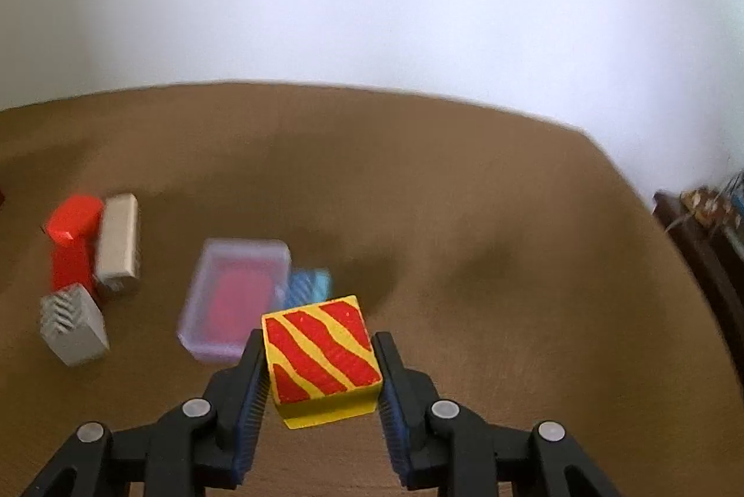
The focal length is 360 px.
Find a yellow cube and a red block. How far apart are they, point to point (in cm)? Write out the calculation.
Yellow cube: at (320, 359), depth ≈ 9.7 cm
Red block: at (71, 262), depth ≈ 20.1 cm
Offset across the image ≈ 16.9 cm
Depth offset = 20.1 − 9.7 = 10.4 cm
Total distance = √(offset across the image² + depth offset²) = √(16.9² + 10.4²) = 19.8 cm
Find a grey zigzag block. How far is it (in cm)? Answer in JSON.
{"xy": [73, 332], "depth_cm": 15.4}
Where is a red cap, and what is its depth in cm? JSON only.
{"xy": [74, 217], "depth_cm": 23.2}
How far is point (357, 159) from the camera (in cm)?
32.6
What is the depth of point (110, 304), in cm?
19.9
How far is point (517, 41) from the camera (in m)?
0.388
